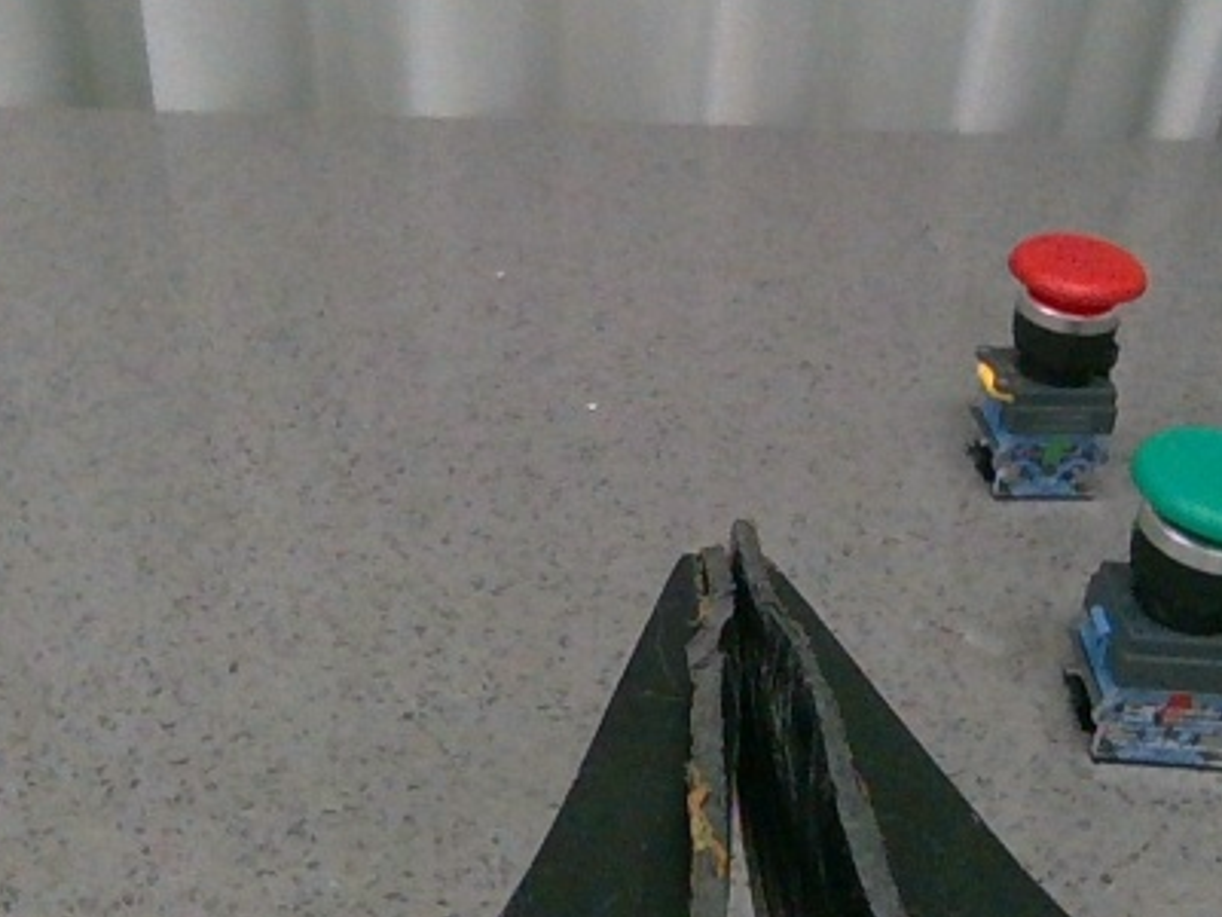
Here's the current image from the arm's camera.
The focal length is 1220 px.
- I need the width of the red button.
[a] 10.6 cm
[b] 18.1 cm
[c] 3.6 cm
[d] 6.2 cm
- c
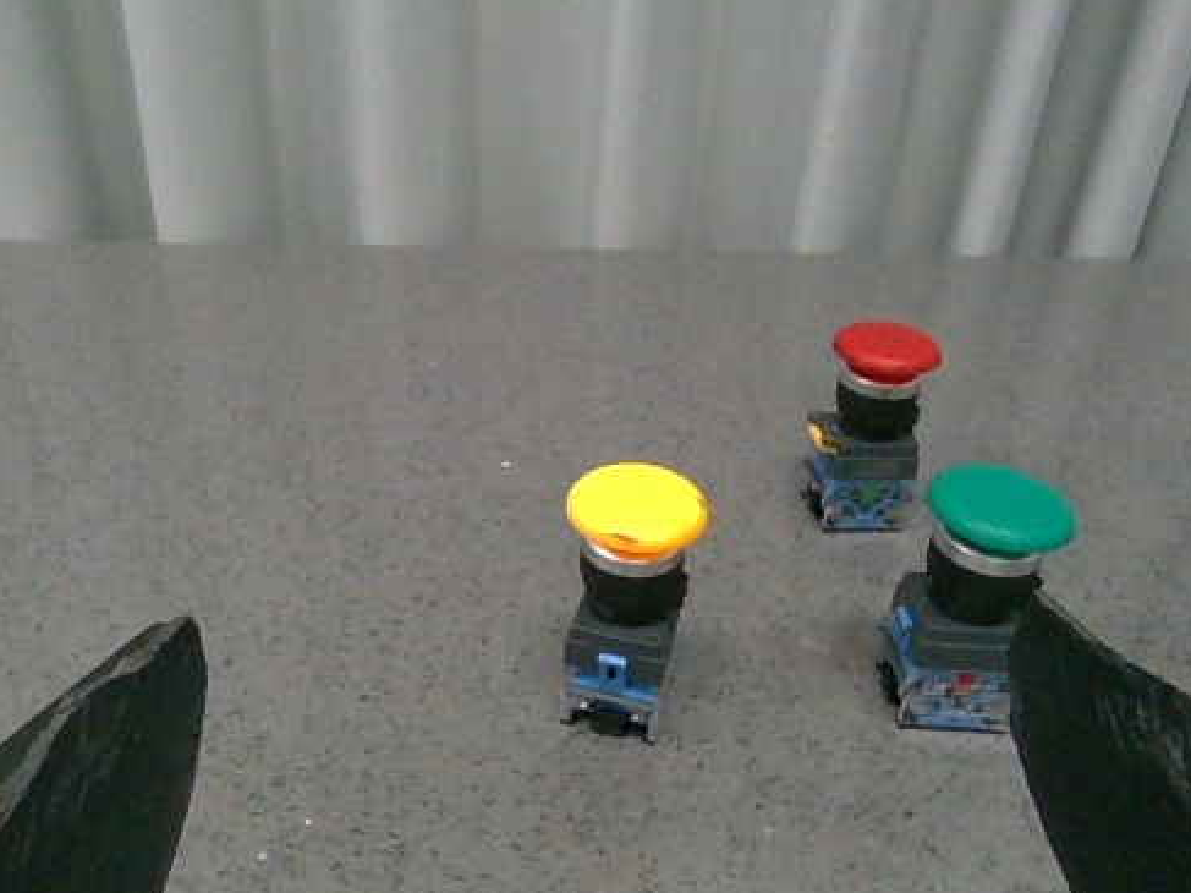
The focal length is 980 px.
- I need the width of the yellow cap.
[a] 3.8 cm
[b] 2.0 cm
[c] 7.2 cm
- a
